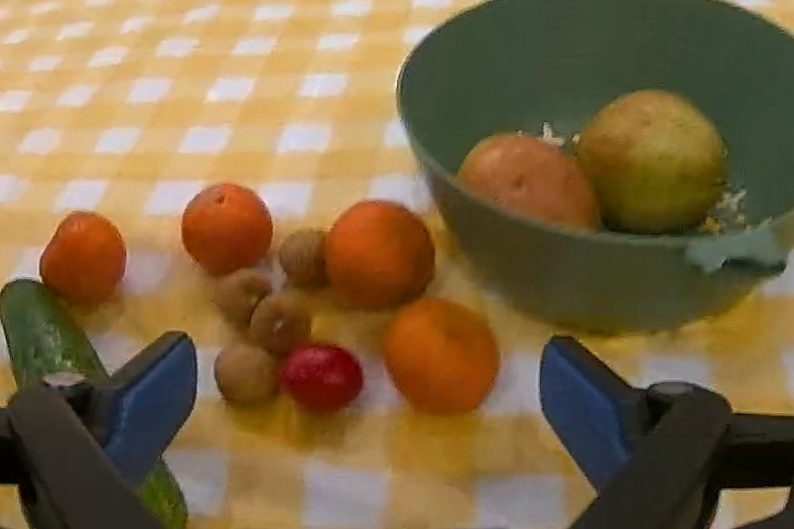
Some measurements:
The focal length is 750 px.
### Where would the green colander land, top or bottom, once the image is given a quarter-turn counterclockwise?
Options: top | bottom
top

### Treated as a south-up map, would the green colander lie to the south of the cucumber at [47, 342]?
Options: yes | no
yes

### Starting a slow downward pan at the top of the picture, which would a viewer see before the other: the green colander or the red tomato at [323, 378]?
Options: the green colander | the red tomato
the green colander

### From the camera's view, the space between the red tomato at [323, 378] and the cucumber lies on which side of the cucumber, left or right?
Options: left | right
right

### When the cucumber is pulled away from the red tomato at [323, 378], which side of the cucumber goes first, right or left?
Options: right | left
left

